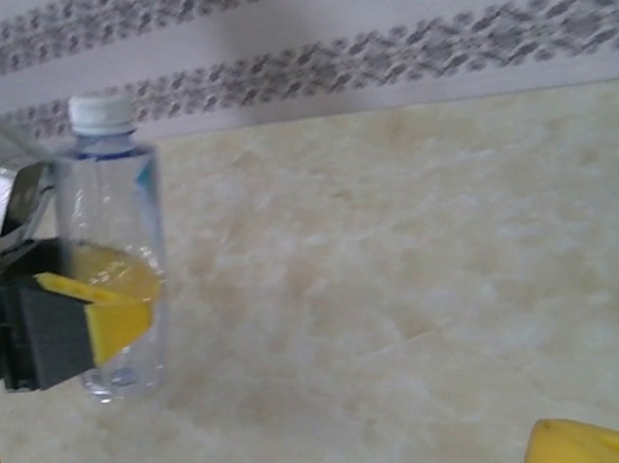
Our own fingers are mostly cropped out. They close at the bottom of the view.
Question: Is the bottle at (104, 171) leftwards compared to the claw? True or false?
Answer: true

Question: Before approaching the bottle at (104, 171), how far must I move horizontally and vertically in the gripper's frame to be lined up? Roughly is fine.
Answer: 8 cm left and 2 cm down

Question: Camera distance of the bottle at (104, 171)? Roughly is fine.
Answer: 29 cm

